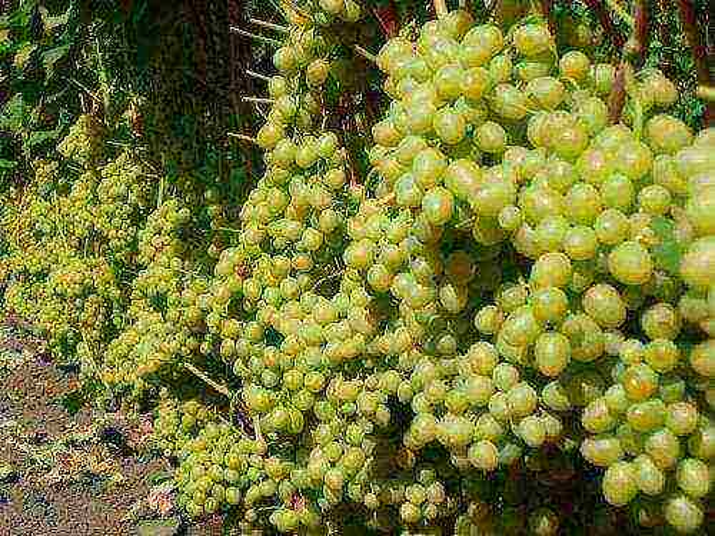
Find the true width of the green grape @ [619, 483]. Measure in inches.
0.7 inches
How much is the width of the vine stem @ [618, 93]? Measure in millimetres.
Around 8 millimetres, I'd say.
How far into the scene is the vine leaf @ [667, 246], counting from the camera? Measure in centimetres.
Estimated at 72.5 centimetres.
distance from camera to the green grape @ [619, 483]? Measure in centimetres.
The depth is 75.8 centimetres.
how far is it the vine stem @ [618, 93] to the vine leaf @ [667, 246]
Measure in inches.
About 3.7 inches.
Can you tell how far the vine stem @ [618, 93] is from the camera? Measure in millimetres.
Roughly 773 millimetres.
